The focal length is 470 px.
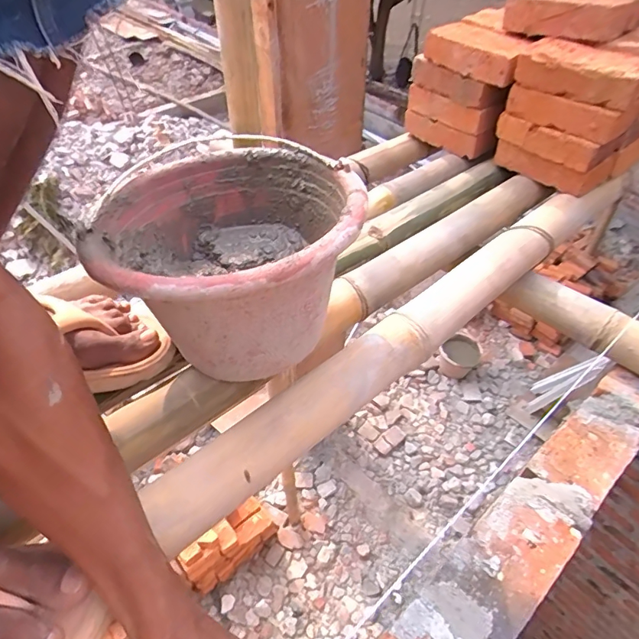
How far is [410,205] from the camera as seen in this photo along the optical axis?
707 mm

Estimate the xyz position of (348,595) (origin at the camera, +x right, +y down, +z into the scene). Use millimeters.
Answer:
(132, 1238, 2090)

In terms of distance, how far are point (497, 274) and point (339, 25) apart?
987 millimetres

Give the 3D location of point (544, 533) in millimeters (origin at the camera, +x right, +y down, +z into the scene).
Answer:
(226, 214, 468)

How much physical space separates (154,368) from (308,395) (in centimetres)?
15.7

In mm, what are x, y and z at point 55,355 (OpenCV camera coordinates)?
(-161, 22, 284)

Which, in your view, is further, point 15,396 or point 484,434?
point 484,434

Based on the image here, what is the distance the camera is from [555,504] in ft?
1.595

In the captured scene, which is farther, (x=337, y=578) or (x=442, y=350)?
(x=442, y=350)

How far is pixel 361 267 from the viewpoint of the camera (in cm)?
58.0

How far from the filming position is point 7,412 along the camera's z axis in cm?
26.6

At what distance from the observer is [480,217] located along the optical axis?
0.669m

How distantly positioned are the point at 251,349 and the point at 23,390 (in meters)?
0.181

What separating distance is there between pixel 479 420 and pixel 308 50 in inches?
86.08

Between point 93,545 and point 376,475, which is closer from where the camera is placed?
point 93,545

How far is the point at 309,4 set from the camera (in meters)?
1.074

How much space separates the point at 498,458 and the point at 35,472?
256.5cm

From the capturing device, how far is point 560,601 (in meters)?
1.543

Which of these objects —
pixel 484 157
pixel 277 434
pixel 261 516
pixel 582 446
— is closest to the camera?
pixel 277 434

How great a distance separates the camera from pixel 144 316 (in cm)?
51.2

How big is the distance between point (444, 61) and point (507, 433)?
90.79 inches

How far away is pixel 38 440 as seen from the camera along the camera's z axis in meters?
0.271

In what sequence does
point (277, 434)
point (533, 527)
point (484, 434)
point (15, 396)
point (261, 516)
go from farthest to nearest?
point (484, 434)
point (261, 516)
point (533, 527)
point (277, 434)
point (15, 396)
